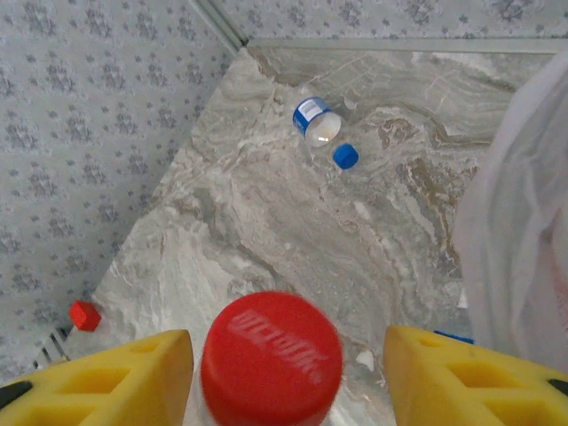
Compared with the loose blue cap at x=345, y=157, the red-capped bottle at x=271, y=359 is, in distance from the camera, closer.
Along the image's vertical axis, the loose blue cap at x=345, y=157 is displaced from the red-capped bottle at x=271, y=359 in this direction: up.
